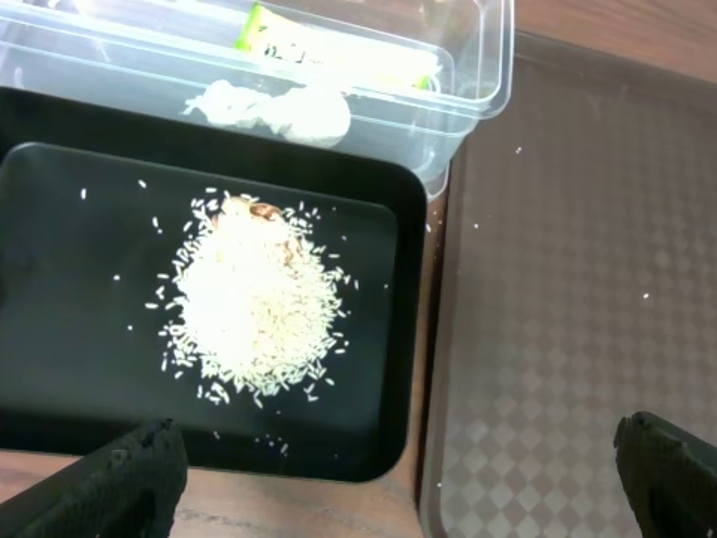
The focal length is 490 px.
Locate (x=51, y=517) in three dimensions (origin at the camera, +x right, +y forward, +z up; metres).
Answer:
(-0.038, 0.064, -0.031)

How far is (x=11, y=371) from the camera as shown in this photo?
0.905ft

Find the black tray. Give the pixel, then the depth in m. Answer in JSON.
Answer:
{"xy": [38, 299], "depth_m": 0.290}

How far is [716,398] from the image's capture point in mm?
319

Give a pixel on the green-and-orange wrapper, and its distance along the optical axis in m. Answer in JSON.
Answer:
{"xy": [283, 44], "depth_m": 0.355}

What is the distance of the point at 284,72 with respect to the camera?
24.5 centimetres

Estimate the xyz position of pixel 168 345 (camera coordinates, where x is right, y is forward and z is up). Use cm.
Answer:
(-10.9, 28.9, -4.4)

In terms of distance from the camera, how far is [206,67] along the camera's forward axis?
25.3 centimetres

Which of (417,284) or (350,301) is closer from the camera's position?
(417,284)

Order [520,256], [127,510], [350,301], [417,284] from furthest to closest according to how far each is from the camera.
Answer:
[520,256], [350,301], [417,284], [127,510]

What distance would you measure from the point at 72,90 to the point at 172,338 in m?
0.158

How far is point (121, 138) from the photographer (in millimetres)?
311

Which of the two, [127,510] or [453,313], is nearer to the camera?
[127,510]

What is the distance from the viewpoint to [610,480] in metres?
0.292

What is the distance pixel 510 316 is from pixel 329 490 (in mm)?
158

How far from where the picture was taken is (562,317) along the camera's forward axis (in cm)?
32.6

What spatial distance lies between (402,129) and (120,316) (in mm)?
196

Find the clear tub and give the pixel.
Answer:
(472, 75)

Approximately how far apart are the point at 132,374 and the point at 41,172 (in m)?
0.142

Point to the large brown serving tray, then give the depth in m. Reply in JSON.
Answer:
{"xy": [619, 269], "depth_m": 0.344}

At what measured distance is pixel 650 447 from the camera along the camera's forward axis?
8.1cm
